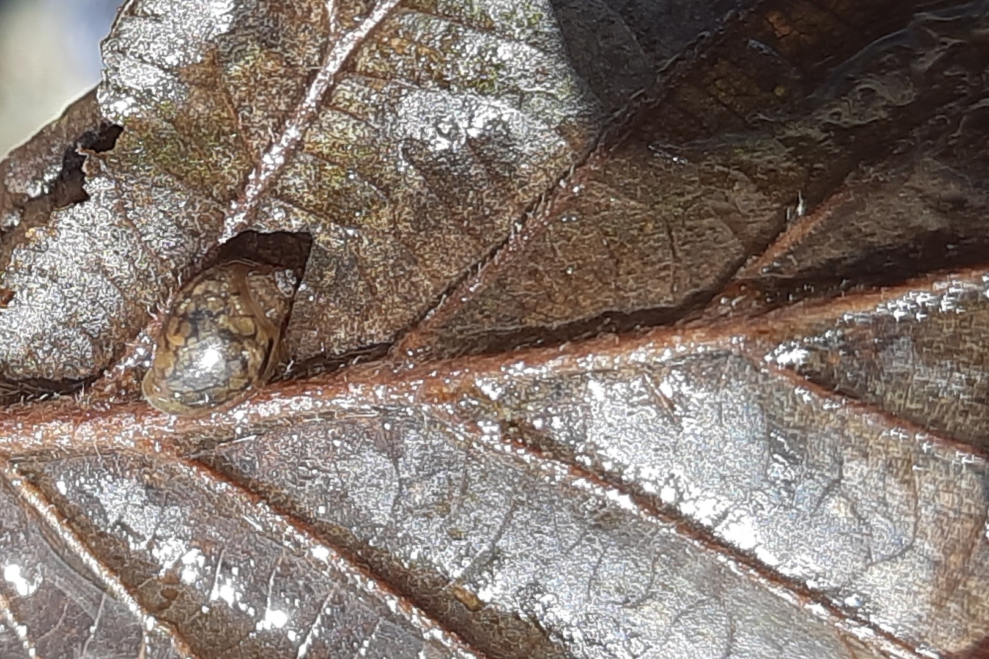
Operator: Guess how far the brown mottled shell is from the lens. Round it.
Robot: 3 in.
